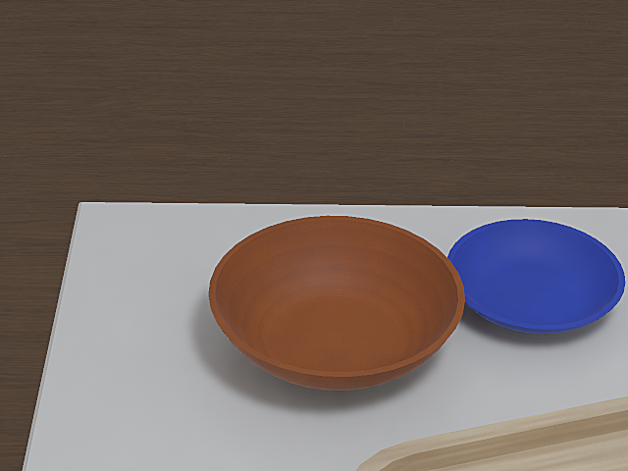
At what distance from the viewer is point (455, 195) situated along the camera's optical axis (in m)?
1.862

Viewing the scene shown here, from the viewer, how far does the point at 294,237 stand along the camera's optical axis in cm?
69.8

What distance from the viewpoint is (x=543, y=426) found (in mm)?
614

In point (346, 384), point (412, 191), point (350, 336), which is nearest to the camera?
point (346, 384)

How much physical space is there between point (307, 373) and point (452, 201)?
125.5 centimetres

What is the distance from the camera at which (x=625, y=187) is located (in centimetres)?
188.2

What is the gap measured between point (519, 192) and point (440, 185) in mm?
100

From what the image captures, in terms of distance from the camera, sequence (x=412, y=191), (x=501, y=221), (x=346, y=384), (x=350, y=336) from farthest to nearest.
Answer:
(x=412, y=191) → (x=501, y=221) → (x=350, y=336) → (x=346, y=384)

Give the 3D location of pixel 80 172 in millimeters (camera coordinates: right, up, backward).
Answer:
(-296, 80, -1891)

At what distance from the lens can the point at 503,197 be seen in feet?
6.104

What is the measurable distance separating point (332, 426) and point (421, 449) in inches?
1.88

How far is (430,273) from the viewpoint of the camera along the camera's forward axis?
0.681 metres

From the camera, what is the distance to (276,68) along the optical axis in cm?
210.8

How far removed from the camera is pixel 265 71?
210.0 cm

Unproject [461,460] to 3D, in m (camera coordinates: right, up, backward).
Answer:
(0.061, -0.093, -0.611)

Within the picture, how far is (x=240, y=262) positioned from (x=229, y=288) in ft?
0.055

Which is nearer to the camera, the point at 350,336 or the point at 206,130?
the point at 350,336

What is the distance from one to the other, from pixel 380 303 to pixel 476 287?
4.8 centimetres

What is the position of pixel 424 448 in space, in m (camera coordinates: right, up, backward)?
(0.045, -0.086, -0.603)

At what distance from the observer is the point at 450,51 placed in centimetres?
215.3

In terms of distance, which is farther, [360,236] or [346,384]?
[360,236]

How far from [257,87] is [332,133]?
0.154 meters

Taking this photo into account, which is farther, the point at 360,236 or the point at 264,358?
the point at 360,236
